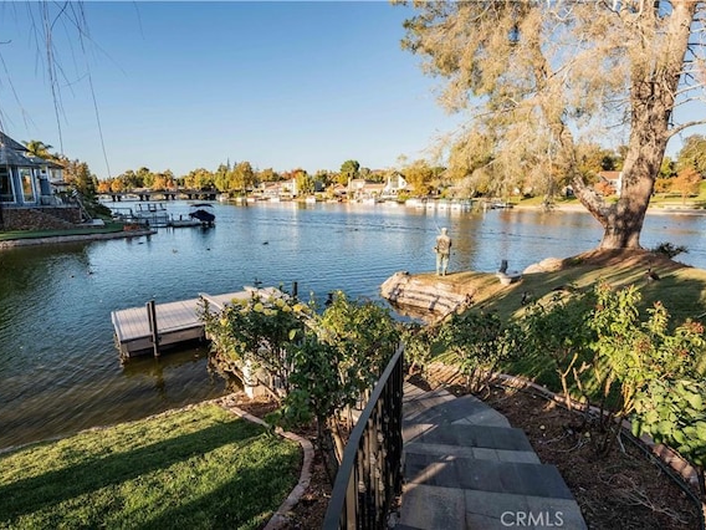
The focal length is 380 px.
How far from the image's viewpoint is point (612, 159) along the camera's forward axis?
545 inches

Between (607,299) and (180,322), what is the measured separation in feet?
39.0

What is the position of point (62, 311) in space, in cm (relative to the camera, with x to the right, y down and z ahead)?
(-1206, 193, 1523)

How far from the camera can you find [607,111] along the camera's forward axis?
10.7 m

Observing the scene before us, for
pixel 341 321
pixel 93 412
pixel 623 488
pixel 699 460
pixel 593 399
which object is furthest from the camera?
pixel 93 412

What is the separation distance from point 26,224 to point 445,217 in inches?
2001

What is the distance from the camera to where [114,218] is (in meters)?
49.0

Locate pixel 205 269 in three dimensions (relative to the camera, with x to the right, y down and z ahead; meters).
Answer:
(-9.36, 0.28, 23.54)

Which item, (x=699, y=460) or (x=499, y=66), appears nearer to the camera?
(x=699, y=460)

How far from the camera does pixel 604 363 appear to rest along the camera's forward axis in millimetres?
6190

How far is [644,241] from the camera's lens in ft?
103

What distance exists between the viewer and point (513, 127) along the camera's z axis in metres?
12.0

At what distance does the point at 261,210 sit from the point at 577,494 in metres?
75.8

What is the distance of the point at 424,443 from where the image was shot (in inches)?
160

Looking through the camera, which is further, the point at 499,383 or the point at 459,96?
the point at 459,96

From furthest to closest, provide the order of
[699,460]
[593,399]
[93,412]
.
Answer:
[93,412], [593,399], [699,460]

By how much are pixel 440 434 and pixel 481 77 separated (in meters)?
13.2

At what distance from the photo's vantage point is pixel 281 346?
13.3 feet

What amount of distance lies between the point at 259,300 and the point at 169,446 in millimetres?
2886

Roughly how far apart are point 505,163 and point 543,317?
9189 mm

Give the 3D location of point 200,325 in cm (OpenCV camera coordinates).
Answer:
(-494, 195, 1203)

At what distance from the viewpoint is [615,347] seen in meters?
3.39

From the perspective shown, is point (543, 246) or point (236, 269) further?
point (543, 246)
